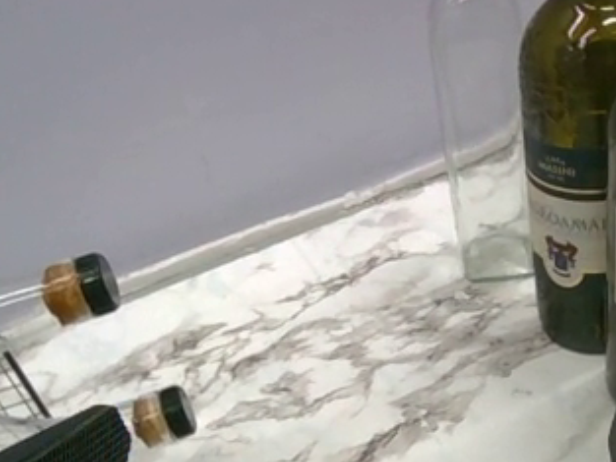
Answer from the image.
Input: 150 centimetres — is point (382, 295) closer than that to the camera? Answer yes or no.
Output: yes
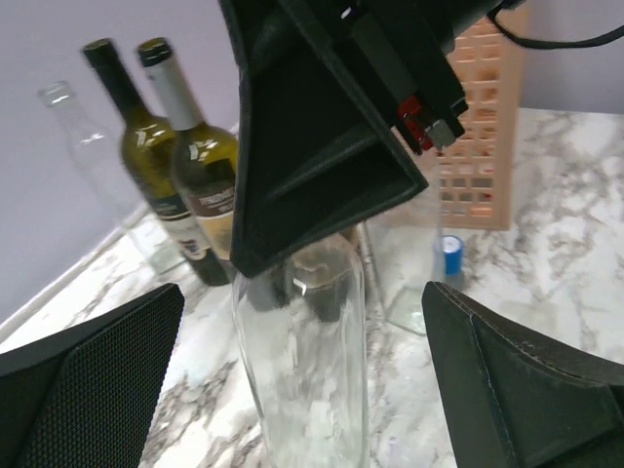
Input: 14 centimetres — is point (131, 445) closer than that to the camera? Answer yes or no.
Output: yes
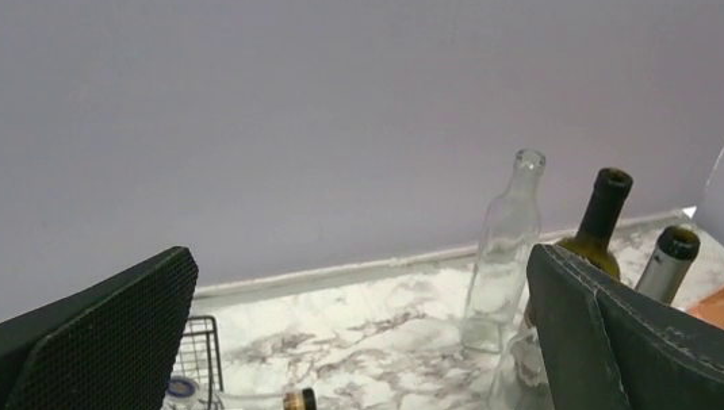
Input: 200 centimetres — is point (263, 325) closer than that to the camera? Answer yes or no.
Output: yes
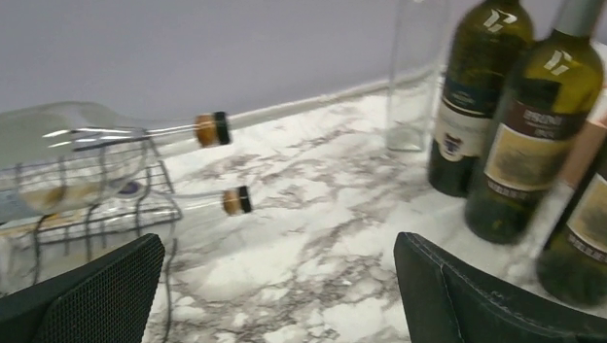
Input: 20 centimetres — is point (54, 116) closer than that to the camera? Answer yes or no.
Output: no
